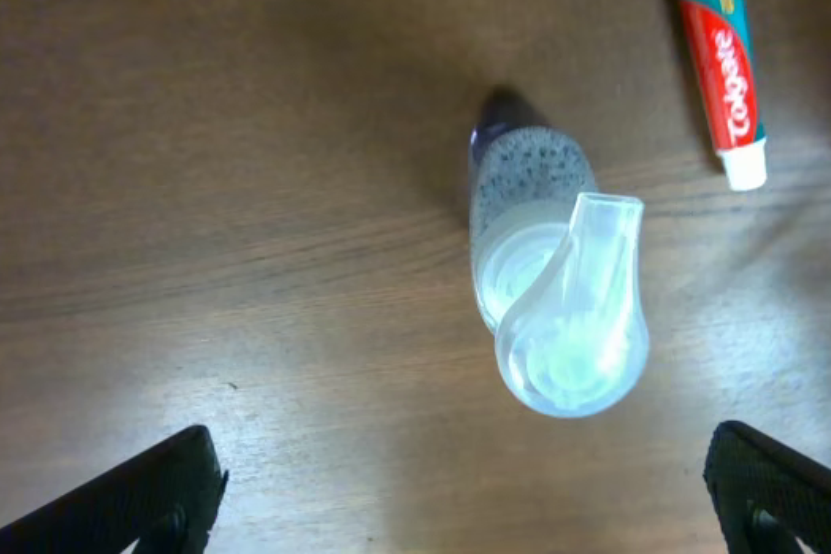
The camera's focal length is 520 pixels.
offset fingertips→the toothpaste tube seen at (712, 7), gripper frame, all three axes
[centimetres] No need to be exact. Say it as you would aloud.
Right by eleven centimetres, up by eight centimetres and forward by eighteen centimetres.

